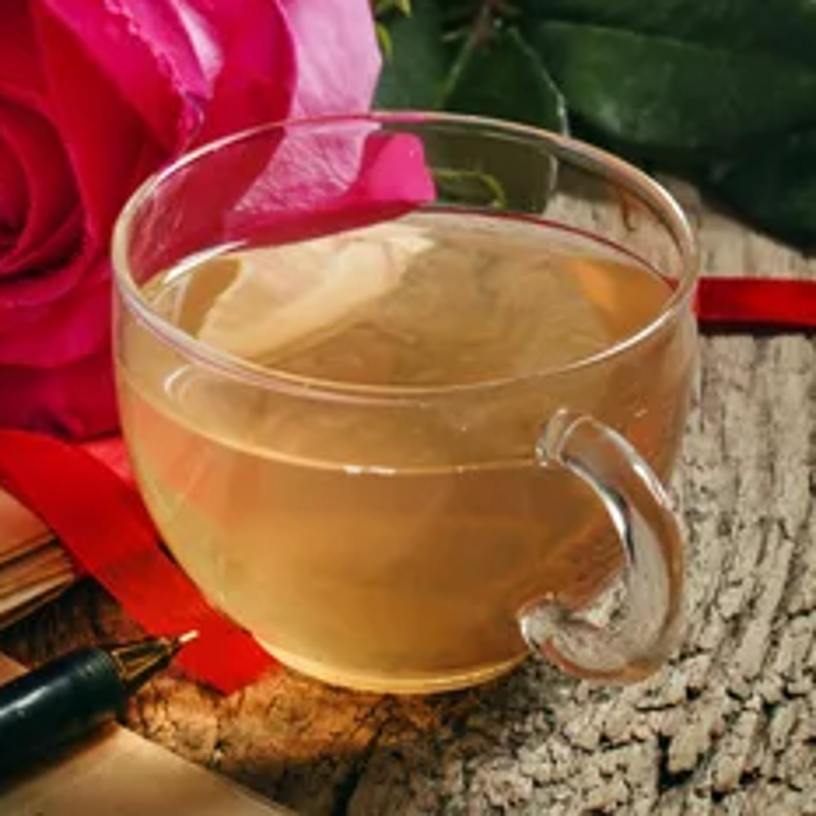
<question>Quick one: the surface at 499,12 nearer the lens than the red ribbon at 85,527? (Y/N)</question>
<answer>N.</answer>
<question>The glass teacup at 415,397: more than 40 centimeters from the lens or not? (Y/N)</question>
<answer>Y.</answer>
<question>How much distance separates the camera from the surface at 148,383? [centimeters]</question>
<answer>Approximately 65.9 centimeters.</answer>
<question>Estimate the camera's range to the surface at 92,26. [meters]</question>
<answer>Approximately 0.688 meters.</answer>
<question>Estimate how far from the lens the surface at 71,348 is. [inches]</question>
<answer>Approximately 27.8 inches.</answer>
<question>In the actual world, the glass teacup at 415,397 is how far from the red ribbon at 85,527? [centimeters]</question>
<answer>Approximately 7.7 centimeters.</answer>
